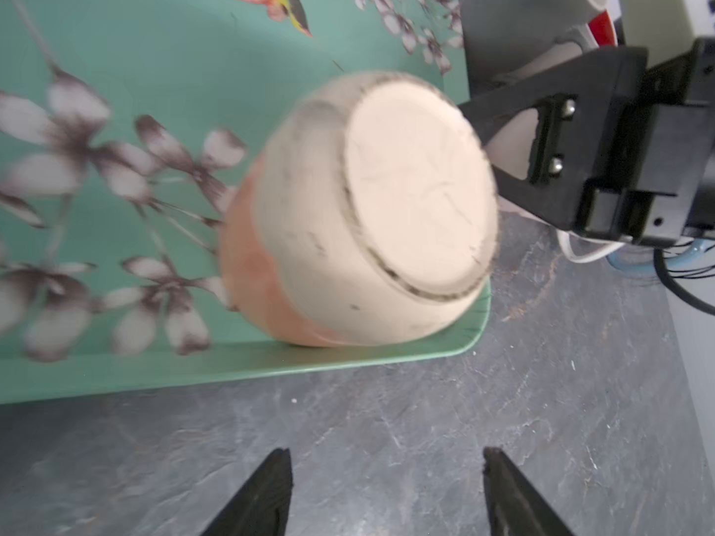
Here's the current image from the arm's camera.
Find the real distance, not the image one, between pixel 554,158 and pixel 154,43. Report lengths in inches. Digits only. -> 7.3
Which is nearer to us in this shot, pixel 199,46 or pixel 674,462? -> pixel 199,46
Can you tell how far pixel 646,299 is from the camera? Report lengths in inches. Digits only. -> 17.0
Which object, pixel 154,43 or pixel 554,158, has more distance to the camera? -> pixel 154,43
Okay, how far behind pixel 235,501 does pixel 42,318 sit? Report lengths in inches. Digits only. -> 2.0
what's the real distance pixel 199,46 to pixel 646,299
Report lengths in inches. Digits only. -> 22.5
